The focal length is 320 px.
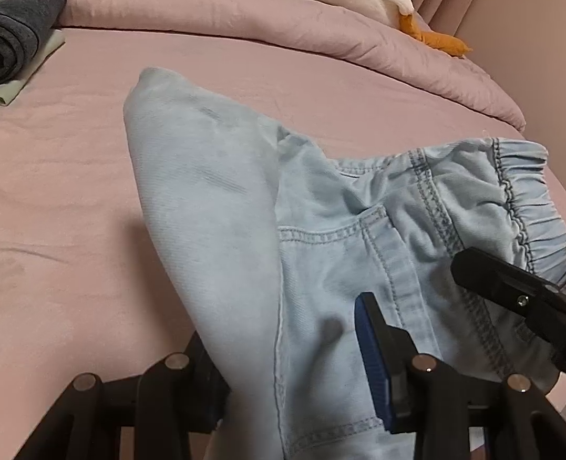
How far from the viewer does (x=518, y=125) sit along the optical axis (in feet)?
2.403

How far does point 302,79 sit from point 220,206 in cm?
38.5

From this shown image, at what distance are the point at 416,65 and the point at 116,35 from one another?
1.860 ft

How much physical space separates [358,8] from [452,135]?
382mm

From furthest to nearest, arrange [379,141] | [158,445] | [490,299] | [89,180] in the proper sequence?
[379,141] > [89,180] > [490,299] > [158,445]

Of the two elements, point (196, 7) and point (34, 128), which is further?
point (196, 7)

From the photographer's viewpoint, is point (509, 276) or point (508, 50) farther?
point (508, 50)

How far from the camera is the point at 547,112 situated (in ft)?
2.799

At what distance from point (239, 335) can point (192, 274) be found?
2.4 cm

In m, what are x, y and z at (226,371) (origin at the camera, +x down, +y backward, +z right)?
(0.042, -0.089, -0.017)

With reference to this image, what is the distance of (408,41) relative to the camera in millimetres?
597

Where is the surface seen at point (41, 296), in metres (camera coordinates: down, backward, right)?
(0.042, -0.157, -0.150)

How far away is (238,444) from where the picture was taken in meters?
0.091

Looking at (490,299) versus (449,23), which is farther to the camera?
(449,23)

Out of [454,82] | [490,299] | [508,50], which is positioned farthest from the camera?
[508,50]

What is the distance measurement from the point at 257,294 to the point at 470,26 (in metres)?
1.639

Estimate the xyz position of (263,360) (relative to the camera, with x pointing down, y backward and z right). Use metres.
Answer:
(0.043, -0.100, -0.007)

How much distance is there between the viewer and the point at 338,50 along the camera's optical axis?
0.513m

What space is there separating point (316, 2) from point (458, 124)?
14.66 inches

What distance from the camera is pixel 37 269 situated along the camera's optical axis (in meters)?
0.165

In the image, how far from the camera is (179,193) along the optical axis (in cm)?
10.5

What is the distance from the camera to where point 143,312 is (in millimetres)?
180

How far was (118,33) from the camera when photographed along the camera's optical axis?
1.230 ft
